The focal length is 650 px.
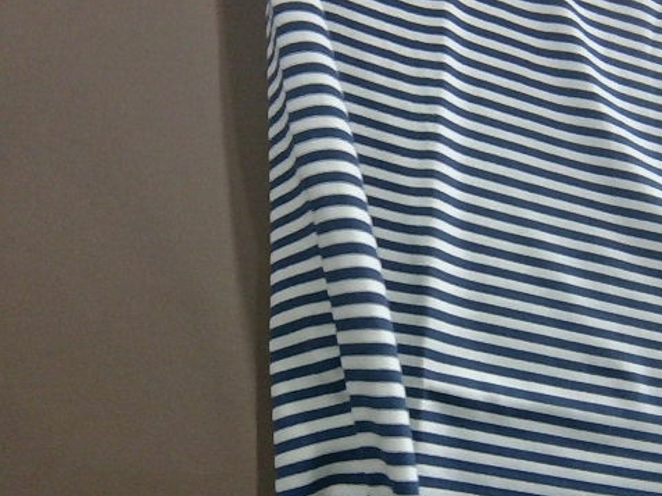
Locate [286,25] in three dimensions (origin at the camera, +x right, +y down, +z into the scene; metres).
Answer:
(-0.013, -0.064, 0.193)

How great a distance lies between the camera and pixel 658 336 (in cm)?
21.2

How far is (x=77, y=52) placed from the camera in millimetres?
195

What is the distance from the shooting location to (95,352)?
0.178 m

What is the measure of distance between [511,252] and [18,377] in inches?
5.84

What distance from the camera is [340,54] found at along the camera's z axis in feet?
0.689

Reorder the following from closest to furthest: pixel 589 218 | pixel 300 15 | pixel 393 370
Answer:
pixel 393 370 → pixel 300 15 → pixel 589 218

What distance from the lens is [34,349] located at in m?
0.175

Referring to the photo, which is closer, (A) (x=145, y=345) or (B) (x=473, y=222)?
(A) (x=145, y=345)

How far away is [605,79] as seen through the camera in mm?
227

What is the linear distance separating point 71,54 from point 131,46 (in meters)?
0.017

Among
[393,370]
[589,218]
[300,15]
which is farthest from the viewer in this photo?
[589,218]

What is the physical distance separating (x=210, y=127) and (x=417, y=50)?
0.240 ft

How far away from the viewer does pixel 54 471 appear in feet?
0.557

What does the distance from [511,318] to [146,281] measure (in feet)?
0.367

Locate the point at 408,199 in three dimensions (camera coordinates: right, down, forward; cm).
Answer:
(2.5, -1.5, 20.4)

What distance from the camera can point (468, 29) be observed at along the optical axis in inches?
8.73

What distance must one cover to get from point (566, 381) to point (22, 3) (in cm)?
19.9

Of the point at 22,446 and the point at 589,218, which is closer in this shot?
the point at 22,446

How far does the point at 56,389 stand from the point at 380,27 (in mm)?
147

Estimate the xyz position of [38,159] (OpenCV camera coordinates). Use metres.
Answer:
(-0.081, -0.024, 0.186)

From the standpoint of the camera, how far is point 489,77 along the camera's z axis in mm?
220

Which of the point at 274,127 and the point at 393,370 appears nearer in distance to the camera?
the point at 393,370
